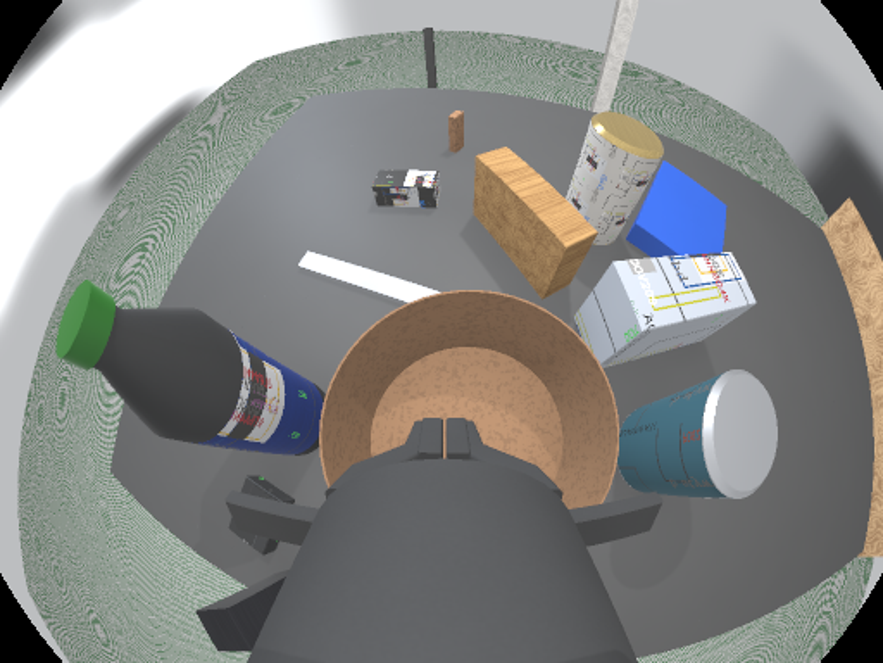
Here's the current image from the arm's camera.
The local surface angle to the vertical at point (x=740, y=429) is 90 degrees.
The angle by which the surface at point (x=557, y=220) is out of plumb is 89 degrees.
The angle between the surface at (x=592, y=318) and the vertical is 0 degrees.
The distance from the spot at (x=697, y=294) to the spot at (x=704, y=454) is 11.4 centimetres.
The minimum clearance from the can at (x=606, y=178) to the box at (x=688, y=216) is 1.1 centimetres.
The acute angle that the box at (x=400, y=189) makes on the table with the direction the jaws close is 8 degrees.
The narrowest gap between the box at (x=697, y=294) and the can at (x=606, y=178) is 6.9 centimetres.
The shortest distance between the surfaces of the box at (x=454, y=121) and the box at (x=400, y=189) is 7.6 centimetres.
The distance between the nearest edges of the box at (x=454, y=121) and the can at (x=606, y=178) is 15.0 centimetres.
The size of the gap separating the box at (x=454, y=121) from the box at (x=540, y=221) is 10.4 centimetres.
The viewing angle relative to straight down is 23 degrees.
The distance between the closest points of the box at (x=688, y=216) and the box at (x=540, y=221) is 9.9 centimetres.
